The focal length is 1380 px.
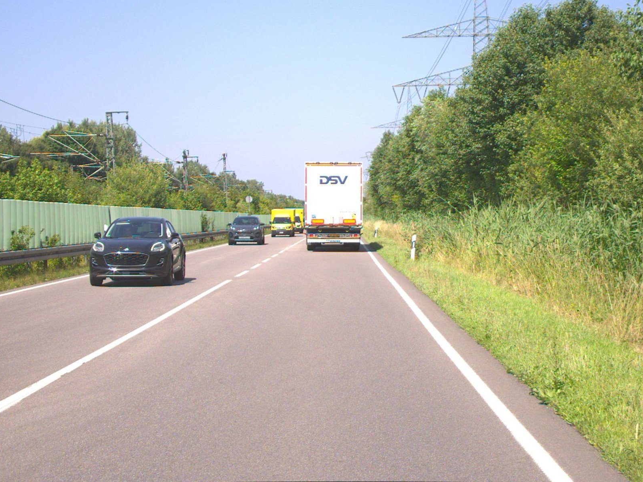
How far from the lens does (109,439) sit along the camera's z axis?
9477mm

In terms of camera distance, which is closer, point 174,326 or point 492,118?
point 174,326

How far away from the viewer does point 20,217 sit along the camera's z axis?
32.9m

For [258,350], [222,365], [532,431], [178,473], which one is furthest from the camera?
[258,350]

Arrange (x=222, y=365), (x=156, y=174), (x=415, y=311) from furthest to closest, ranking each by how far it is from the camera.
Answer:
1. (x=156, y=174)
2. (x=415, y=311)
3. (x=222, y=365)

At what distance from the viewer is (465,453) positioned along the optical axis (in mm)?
8977

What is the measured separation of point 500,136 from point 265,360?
36462 mm

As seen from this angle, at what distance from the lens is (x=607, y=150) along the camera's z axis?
3328cm

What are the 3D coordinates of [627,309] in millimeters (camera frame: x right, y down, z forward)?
(4685, 1037, 20994)

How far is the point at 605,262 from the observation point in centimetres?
2613

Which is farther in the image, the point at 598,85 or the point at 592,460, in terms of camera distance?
the point at 598,85

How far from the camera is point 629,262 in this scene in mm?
25939

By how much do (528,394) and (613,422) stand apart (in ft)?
7.14

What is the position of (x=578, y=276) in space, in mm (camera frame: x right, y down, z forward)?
(4580, 628, 24430)

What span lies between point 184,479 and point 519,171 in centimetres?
4164

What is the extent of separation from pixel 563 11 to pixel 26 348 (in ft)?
120

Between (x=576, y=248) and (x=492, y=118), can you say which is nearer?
(x=576, y=248)

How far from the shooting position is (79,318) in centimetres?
2057

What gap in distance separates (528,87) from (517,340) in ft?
111

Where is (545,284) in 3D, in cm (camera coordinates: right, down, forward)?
(432, 84, 2651)

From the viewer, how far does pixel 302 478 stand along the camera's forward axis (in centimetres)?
807

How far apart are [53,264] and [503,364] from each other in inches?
954

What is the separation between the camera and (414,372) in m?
13.7
